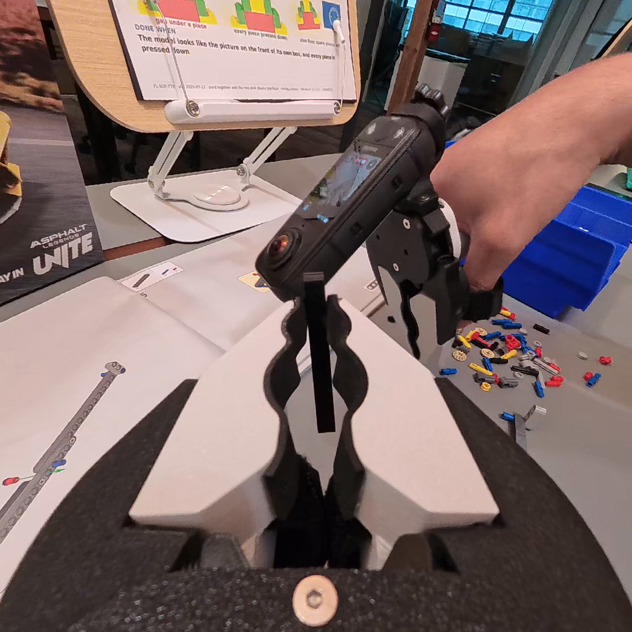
The long black beam located at 320,358 appears at a camera distance of 14.7 cm.
The open instruction booklet located at 27,382 has a depth from the camera of 23.7 cm.
From where the picture was taken, the point at 314,45 is about 43.6 cm away.
Of the point at 59,243 and the point at 318,165, the one nearer the lens is the point at 59,243.
The camera sees the point at 41,500 at a depth of 18.4 cm.
